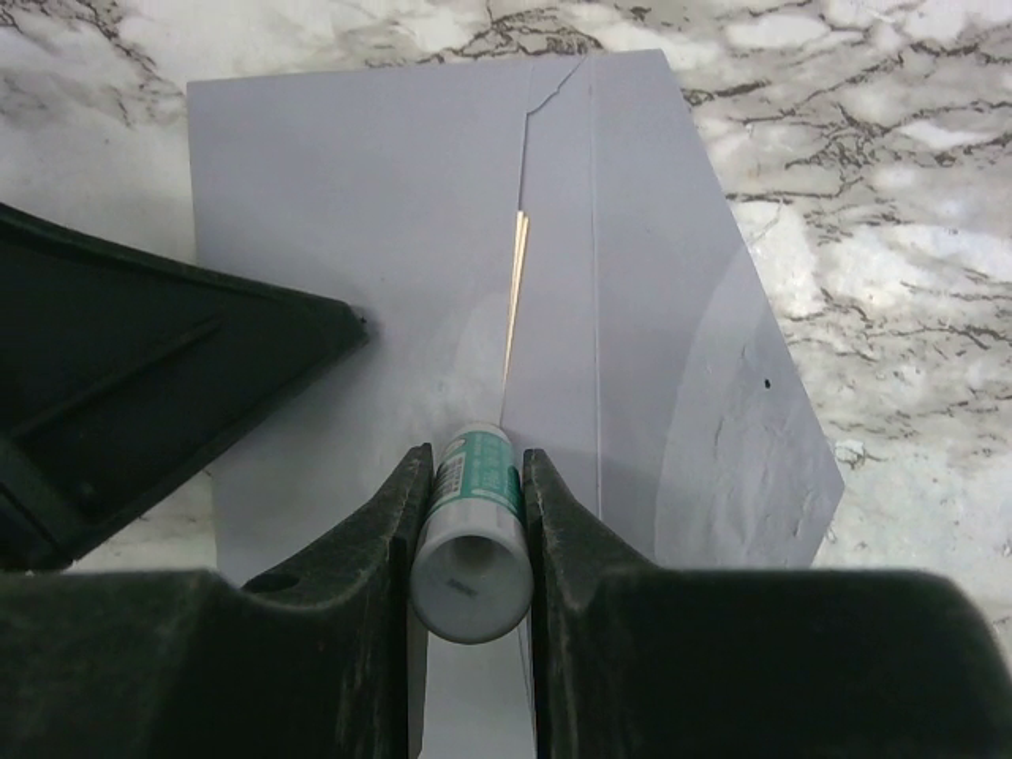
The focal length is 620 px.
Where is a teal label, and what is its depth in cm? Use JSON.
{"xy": [476, 470], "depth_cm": 12.2}
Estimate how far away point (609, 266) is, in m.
0.164
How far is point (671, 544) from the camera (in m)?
0.169
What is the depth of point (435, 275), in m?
0.168
